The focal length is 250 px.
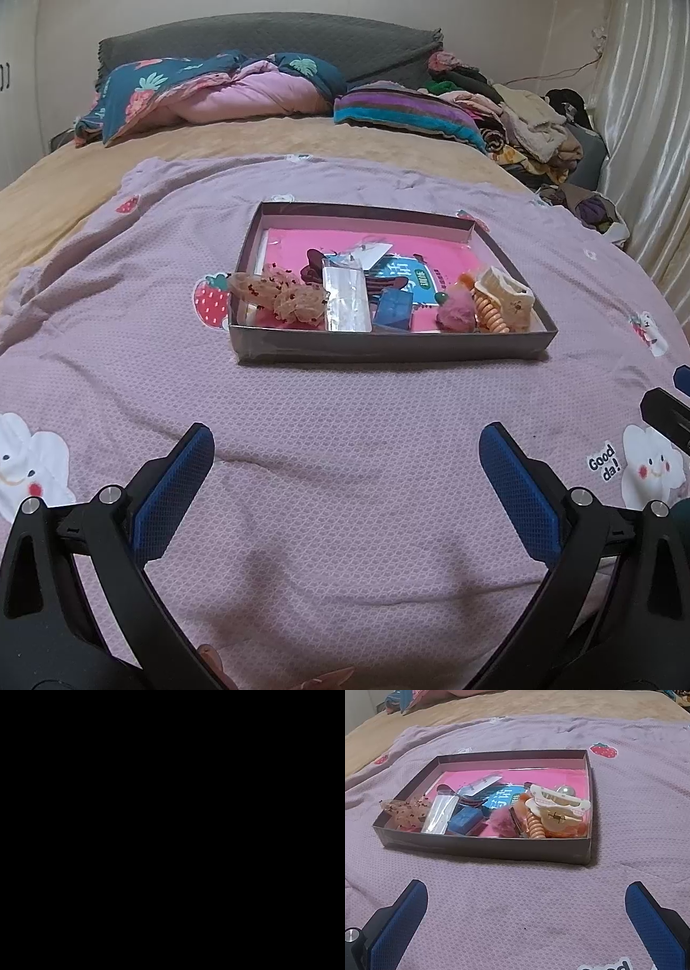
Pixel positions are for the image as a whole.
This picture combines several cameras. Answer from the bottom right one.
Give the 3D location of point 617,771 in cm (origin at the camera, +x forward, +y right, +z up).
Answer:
(38.9, 17.1, 10.0)

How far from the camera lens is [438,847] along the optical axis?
0.990 feet

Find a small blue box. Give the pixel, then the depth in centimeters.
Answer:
[464, 819], 31.6 centimeters

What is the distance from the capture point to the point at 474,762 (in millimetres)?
466

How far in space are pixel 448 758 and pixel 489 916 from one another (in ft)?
1.158

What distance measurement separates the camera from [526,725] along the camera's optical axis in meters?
0.618

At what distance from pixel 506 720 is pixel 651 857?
571mm

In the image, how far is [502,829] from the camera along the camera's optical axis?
29.2 cm

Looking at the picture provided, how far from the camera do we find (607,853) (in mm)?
269

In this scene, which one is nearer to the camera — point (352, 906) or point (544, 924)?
point (544, 924)

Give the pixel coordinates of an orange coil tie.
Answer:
(534, 825)

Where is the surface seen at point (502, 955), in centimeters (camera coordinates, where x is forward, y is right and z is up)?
(20.4, -1.5, -11.4)

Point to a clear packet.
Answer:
(439, 815)

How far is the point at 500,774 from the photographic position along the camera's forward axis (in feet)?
1.466

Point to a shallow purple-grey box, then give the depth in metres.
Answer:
(484, 849), 0.281 metres

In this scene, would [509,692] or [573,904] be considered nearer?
[573,904]

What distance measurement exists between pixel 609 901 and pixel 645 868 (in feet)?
0.189

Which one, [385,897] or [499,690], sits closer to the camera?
[385,897]

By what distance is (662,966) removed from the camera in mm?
68

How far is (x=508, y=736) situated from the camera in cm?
57.3

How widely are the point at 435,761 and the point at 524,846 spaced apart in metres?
0.312
